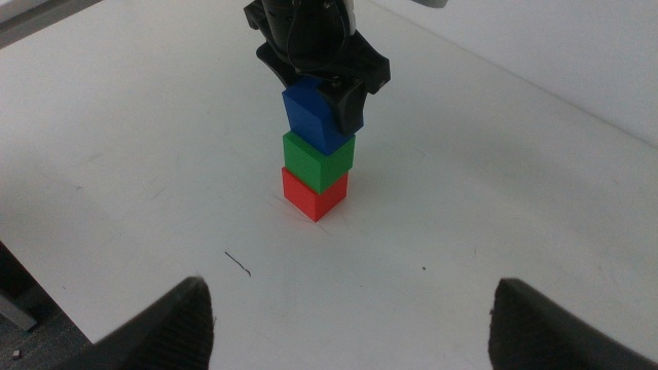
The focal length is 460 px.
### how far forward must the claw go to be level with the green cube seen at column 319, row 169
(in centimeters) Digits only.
30.8

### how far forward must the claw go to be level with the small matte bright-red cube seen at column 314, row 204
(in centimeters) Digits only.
34.6

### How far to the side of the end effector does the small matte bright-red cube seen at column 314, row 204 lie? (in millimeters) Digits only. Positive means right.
-24

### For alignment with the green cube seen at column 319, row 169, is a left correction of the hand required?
yes

